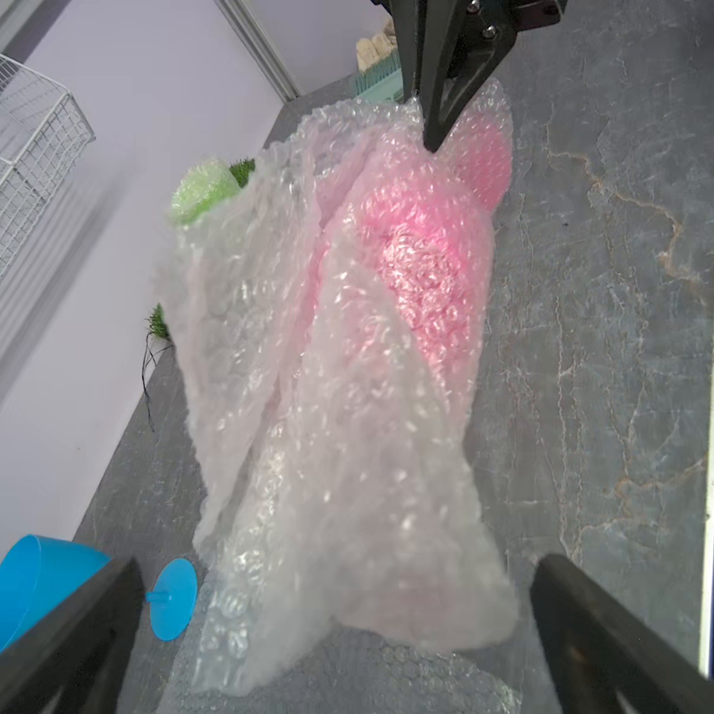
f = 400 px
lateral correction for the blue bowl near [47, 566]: left
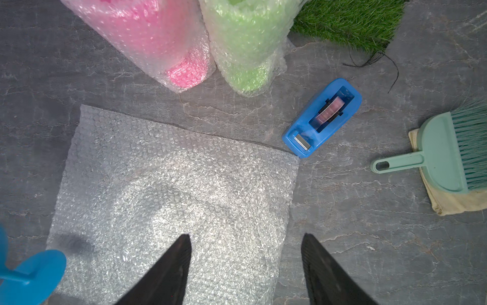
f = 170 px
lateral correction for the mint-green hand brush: right
